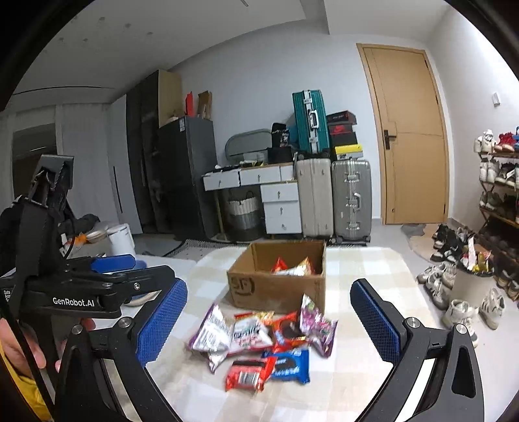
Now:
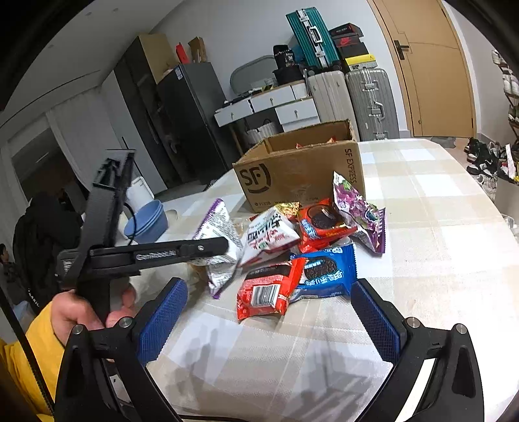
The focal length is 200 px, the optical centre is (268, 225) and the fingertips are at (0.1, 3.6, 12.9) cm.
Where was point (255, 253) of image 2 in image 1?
[240, 348]
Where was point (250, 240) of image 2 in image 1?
[235, 337]
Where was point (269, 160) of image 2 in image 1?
[256, 276]
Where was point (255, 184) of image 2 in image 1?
[241, 289]
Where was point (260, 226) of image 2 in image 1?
[244, 329]
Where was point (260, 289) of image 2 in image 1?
[245, 374]
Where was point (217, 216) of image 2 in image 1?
[214, 317]
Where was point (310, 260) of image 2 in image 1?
[279, 358]
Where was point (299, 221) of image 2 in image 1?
[273, 330]
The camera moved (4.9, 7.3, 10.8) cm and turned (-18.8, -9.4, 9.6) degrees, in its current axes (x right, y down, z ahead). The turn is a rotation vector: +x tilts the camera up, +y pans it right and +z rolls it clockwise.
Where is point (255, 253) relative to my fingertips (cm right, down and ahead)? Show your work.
Match in image 1: (240, 348)
Lens distortion: too large to triangulate
Depth ≈ 25.3 cm
Right of the camera = (x - centre x) * depth / focal length = (255 - 268) * 25.3 / 200 = -1.6 cm
Down from the camera = (y - centre y) * depth / focal length = (253 - 225) * 25.3 / 200 = 3.5 cm
Offset = (right, down, depth) - fingertips = (-1.6, 3.5, 25.3) - (0.1, 3.6, 12.9) = (-1.7, -0.1, 12.4) cm
Would the fingertips close on that exact spot? no
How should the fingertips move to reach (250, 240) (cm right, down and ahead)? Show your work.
Match in image 1: (235, 337)
Lens distortion: large, but it mostly cancels out here
Without the rotation = (235, 337) rotated by (18.8, 9.4, -9.6) degrees = (282, 262)
Parallax in x = 282 - 250 = 32 px
Pixels from centre = 282 - 268 = 14 px
Depth = (focal length * move right - pixels from centre * move ahead) / parallax = (200 * 4.9 - 14 * 10.8) / 32 = (980 - 151.2) / 32 = 828.8 / 32 = 25.9 cm
Right of the camera = (x - centre x) * depth / focal length = (250 - 268) * 25.9 / 200 = -2.3 cm
Down from the camera = (y - centre y) * depth / focal length = (240 - 225) * 25.9 / 200 = 1.9 cm
Offset = (right, down, depth) - fingertips = (-2.3, 1.9, 25.9) - (0.1, 3.6, 12.9) = (-2.4, -1.7, 13.0) cm
Would the fingertips close on that exact spot? no
